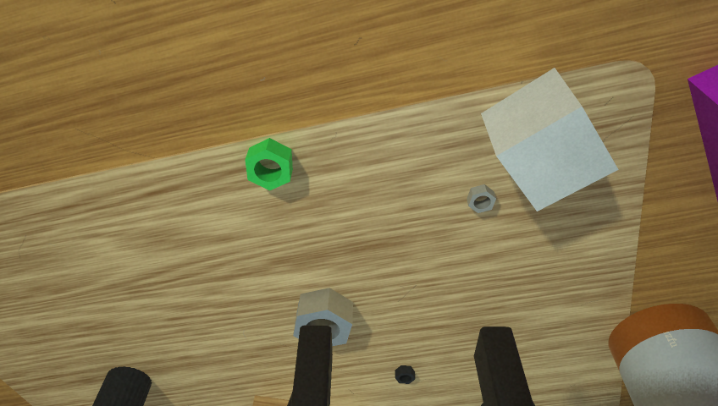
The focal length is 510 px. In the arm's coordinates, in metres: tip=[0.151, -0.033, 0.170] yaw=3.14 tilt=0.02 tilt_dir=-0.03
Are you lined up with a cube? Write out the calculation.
Cube: pixel (547, 140)
Where the gripper would land: (390, 116)
Gap right in the picture ≈ 0.047 m
Gap up in the picture ≈ 0.007 m, ignoring height (the point only appears below the landing spot because of the viewpoint)
Picture right, in the arm's axes = (cos(yaw), sin(yaw)) = (cos(3.14), sin(3.14)) = (-1.000, 0.002)
Picture up, in the arm's axes = (-sin(yaw), cos(yaw)) = (-0.002, -1.000)
Move = gap right * picture right + gap up * picture up = 0.047 * (-1.000, 0.002) + 0.007 * (-0.002, -1.000) = (-0.047, -0.007) m
Target = tip + move = (0.151, -0.033) + (-0.047, -0.007) = (0.104, -0.040) m
Distance to move = sqrt((-0.047)^2 + (-0.007)^2) = 0.048 m
Lined up (within 0.02 m)? 0.048 >= 0.02, so no
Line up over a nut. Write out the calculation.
Nut: pixel (264, 172)
Where the gripper would land: (390, 116)
Gap right in the picture ≈ -0.047 m
Gap up in the picture ≈ -0.024 m
Picture right, in the arm's axes = (cos(yaw), sin(yaw)) = (cos(3.14), sin(3.14)) = (-1.000, 0.002)
Picture up, in the arm's axes = (-sin(yaw), cos(yaw)) = (-0.002, -1.000)
Move = gap right * picture right + gap up * picture up = -0.047 * (-1.000, 0.002) + (-0.024) * (-0.002, -1.000) = (0.047, 0.024) m
Target = tip + move = (0.151, -0.033) + (0.047, 0.024) = (0.198, -0.009) m
Distance to move = sqrt(0.047^2 + 0.024^2) = 0.053 m
Lined up before the move (within 0.02 m)? 0.053 >= 0.02, so no
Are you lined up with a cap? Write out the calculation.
Cap: pixel (124, 387)
Where the gripper would land: (390, 116)
Gap right in the picture ≈ -0.137 m
Gap up in the picture ≈ -0.159 m
Picture right, in the arm's axes = (cos(yaw), sin(yaw)) = (cos(3.14), sin(3.14)) = (-1.000, 0.002)
Picture up, in the arm's axes = (-sin(yaw), cos(yaw)) = (-0.002, -1.000)
Move = gap right * picture right + gap up * picture up = -0.137 * (-1.000, 0.002) + (-0.159) * (-0.002, -1.000) = (0.137, 0.159) m
Target = tip + move = (0.151, -0.033) + (0.137, 0.159) = (0.288, 0.126) m
Distance to move = sqrt(0.137^2 + 0.159^2) = 0.210 m
Lined up (within 0.02 m)? 0.210 >= 0.02, so no
